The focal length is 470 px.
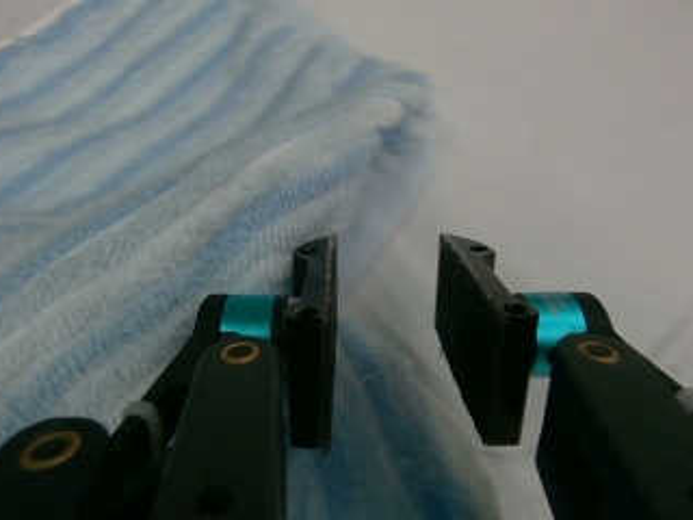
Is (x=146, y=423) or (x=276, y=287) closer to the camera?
(x=146, y=423)

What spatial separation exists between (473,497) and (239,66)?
0.14 m

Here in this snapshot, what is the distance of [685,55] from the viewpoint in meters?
0.15

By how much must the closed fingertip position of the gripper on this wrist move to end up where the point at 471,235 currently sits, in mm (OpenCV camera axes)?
(26, -13, 14)

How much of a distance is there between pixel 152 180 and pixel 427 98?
0.09 m

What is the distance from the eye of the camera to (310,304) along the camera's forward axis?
0.08m

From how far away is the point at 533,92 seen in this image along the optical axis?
0.14 m

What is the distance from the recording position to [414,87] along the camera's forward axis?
0.486ft

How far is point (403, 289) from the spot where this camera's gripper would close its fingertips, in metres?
0.01

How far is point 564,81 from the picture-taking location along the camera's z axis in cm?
14.6

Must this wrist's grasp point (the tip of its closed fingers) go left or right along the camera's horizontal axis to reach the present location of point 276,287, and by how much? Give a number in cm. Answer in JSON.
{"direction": "left", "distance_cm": 2.4}

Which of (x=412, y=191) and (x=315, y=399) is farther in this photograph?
(x=412, y=191)

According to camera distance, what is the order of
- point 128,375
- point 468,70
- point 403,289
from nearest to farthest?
point 128,375 → point 403,289 → point 468,70

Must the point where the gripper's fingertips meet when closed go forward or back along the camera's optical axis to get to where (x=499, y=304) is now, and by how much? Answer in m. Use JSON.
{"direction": "back", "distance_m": 0.037}

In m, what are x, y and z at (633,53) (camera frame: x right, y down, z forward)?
(0.090, -0.065, 0.149)

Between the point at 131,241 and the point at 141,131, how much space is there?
4.5cm

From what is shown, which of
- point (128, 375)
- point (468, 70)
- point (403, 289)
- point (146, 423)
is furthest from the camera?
point (468, 70)

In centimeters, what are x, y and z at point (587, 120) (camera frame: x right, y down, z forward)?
(7.1, -4.1, 14.0)

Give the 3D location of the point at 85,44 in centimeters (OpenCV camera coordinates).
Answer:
(-9.3, -7.7, 16.6)

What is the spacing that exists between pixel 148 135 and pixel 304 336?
0.332ft

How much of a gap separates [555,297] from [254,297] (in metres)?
0.05

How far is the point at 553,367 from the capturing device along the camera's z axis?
0.07m

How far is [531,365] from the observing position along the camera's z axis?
0.07m

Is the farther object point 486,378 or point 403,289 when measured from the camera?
point 403,289

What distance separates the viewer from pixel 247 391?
63 mm

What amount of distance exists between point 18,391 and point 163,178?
63 millimetres

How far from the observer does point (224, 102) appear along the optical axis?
152mm
